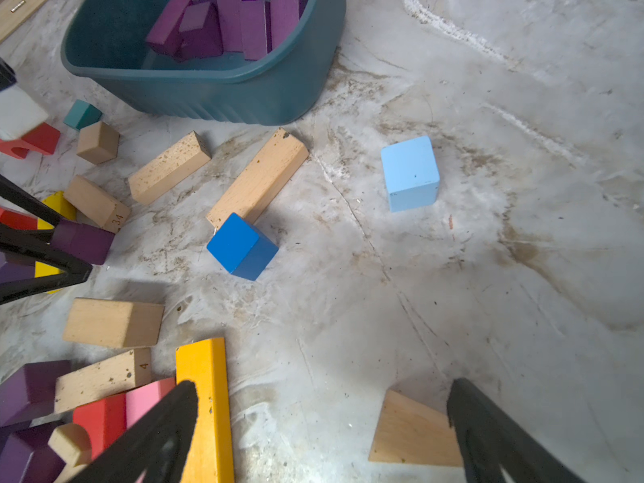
Query: Checking: how far is the wooden wedge located at (411, 430) from my camera right now, in millimeters?
Result: About 125 mm.
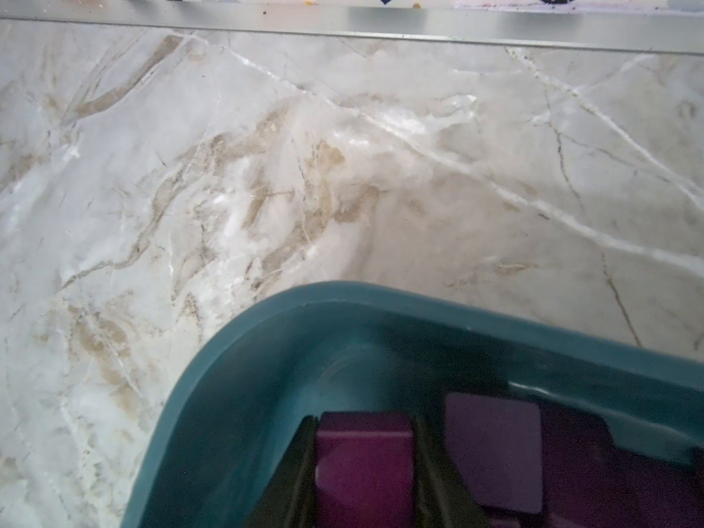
Query: Checking: how far is the matte purple wooden brick located at (362, 481) from my camera right now, in millimeters?
Result: About 82 mm.
